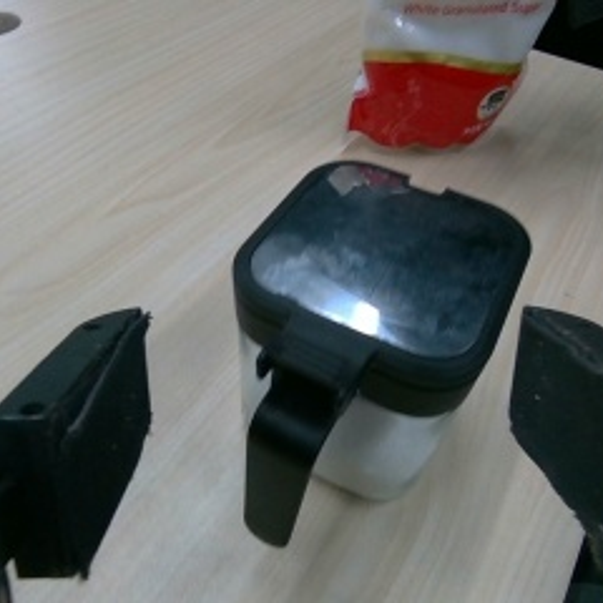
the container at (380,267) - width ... 0.064 meters
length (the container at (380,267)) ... 0.119 meters
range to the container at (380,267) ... 0.151 meters
